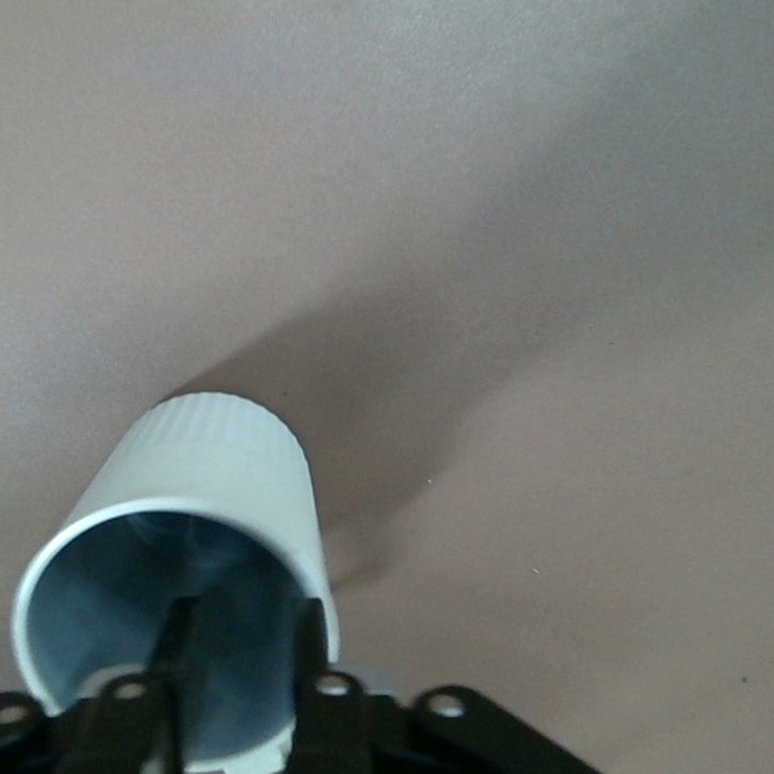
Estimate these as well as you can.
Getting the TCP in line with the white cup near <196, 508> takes 1.1 cm to the left and 3.4 cm up.
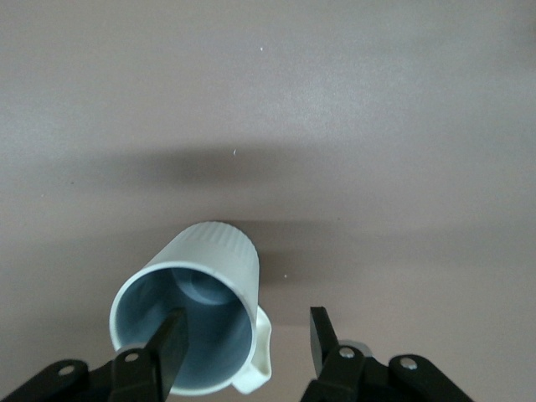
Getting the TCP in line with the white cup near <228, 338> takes 1.8 cm to the left and 4.3 cm down.
